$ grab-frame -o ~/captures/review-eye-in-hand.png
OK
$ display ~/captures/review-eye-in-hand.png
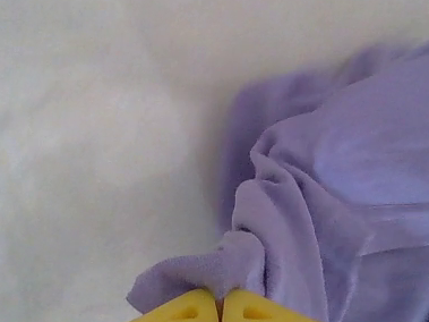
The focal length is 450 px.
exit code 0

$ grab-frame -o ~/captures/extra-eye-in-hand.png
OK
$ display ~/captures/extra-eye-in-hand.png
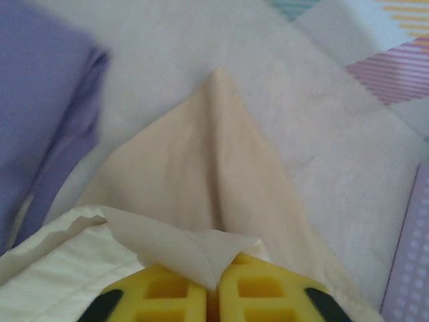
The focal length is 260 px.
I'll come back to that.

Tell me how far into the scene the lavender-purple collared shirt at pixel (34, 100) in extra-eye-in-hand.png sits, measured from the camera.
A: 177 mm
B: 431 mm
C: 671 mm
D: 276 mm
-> A
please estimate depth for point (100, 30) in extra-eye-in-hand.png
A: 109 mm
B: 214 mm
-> B
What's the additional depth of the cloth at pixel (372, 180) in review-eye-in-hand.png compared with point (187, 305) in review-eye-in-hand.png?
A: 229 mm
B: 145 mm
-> B
